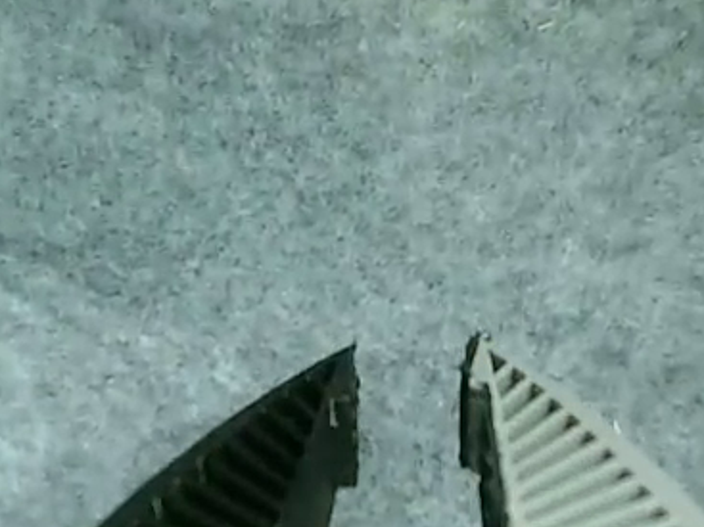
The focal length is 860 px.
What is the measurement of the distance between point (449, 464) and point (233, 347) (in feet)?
0.14

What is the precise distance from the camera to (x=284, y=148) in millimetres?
151

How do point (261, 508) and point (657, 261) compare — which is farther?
point (657, 261)

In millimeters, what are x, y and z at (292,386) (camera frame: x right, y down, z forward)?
(-8, 17, 119)

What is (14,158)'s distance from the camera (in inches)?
5.89

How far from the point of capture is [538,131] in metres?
0.15

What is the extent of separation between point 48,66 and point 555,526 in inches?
4.41

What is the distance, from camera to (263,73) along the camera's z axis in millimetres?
151

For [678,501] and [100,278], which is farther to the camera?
[100,278]

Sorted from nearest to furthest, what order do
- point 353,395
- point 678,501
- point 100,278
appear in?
point 678,501 → point 353,395 → point 100,278

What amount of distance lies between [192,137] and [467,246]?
5.1cm

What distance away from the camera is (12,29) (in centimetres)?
15.0

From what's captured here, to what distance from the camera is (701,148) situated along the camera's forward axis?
15.3 cm

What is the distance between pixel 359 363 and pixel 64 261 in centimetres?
5.3

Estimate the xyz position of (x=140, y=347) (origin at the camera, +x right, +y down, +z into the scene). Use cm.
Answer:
(-3.6, 1.4, 15.0)

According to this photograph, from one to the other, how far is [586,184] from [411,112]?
0.03m

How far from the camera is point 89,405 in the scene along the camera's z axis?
5.91 inches

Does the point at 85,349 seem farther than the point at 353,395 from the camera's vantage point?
Yes

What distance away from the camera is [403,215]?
0.15m

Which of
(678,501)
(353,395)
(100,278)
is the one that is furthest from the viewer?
(100,278)

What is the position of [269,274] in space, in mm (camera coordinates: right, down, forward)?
(-14, 2, 151)

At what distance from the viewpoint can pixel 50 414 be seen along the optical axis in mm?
150

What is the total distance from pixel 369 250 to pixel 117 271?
0.04 metres
